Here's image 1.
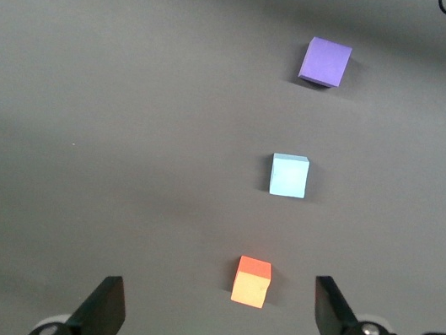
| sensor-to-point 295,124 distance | 23.0 in. |
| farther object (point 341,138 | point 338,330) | Point 341,138. |
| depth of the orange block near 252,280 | 23.3 in. |
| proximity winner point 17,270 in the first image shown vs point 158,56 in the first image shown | Point 158,56 in the first image shown. |
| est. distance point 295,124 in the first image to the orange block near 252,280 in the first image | 11.5 in. |
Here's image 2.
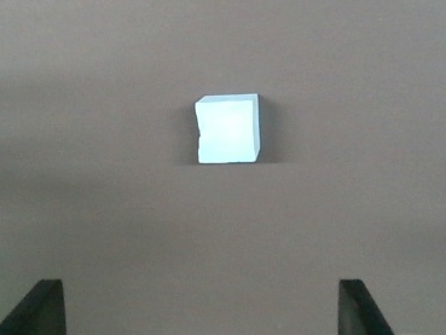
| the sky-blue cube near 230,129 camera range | 18.4 in. |
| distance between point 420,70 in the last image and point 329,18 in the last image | 4.3 in. |
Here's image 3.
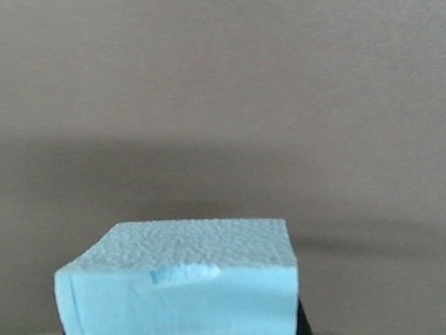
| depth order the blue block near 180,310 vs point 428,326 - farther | Point 428,326. |
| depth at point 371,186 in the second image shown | 20.8 in. |
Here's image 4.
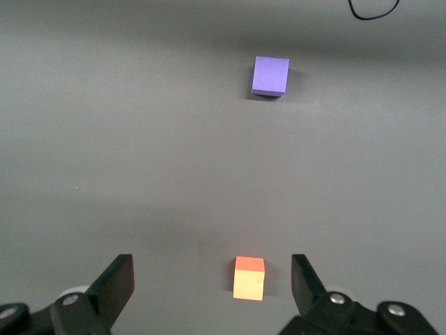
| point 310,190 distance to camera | 22.6 in. |
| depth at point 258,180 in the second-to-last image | 9.7 in. |
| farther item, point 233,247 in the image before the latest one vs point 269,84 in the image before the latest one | Point 269,84 in the image before the latest one. |
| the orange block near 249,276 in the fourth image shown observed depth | 21.5 in. |
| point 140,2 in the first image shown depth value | 22.9 in. |
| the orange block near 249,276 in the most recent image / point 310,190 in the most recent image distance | 8.7 in. |
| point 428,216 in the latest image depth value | 21.9 in. |
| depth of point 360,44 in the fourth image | 20.9 in. |
